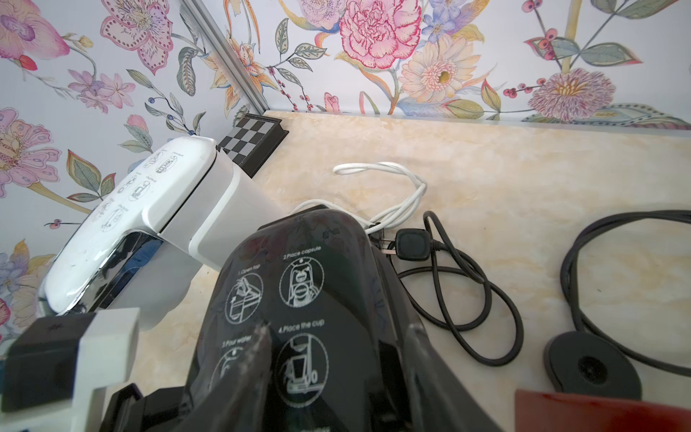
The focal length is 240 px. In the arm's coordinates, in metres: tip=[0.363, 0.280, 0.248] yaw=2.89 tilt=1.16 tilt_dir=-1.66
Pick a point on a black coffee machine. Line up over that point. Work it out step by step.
Black coffee machine: at (315, 354)
Where the gripper would land: (339, 345)
Gap right in the picture ~ -0.004 m
Gap up in the picture ~ -0.004 m
Picture right, in the arm's axes = (cos(yaw), sin(yaw)) = (cos(2.89), sin(2.89)) = (-0.969, 0.249)
Picture up, in the arm's axes = (-sin(yaw), cos(yaw)) = (-0.249, -0.969)
Move = gap right * picture right + gap up * picture up = -0.004 * (-0.969, 0.249) + (-0.004) * (-0.249, -0.969) = (0.005, 0.003) m
Target = tip + move = (0.363, 0.280) + (0.005, 0.003) = (0.368, 0.283) m
Distance to move = sqrt(0.005**2 + 0.003**2) = 0.006 m
Lined up before the move (within 0.02 m)? 0.006 < 0.02, so yes
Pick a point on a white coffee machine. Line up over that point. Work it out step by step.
White coffee machine: at (183, 209)
Where the gripper would land: (339, 345)
Gap right in the picture ~ -0.156 m
Gap up in the picture ~ 0.115 m
Picture right, in the arm's axes = (cos(yaw), sin(yaw)) = (cos(2.89), sin(2.89)) = (-0.969, 0.249)
Picture up, in the arm's axes = (-sin(yaw), cos(yaw)) = (-0.249, -0.969)
Move = gap right * picture right + gap up * picture up = -0.156 * (-0.969, 0.249) + 0.115 * (-0.249, -0.969) = (0.123, -0.150) m
Target = tip + move = (0.363, 0.280) + (0.123, -0.150) = (0.486, 0.130) m
Distance to move = sqrt(0.123**2 + (-0.150)**2) = 0.194 m
Lined up before the move (within 0.02 m)? 0.194 >= 0.02, so no
